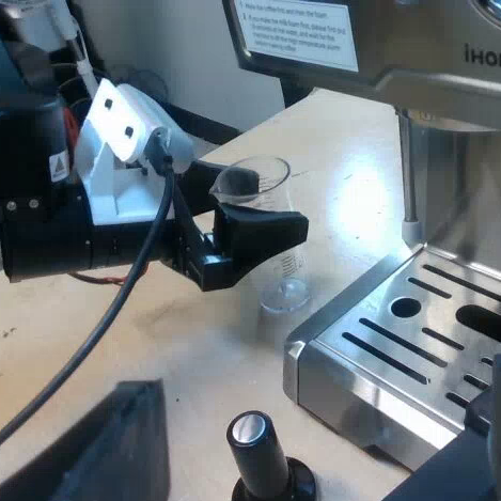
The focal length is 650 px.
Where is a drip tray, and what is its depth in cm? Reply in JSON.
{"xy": [390, 373], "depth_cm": 36.9}
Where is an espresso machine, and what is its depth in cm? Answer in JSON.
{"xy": [490, 330], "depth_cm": 38.4}
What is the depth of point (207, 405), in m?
0.450
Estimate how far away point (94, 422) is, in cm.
9.3
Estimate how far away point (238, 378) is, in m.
0.465
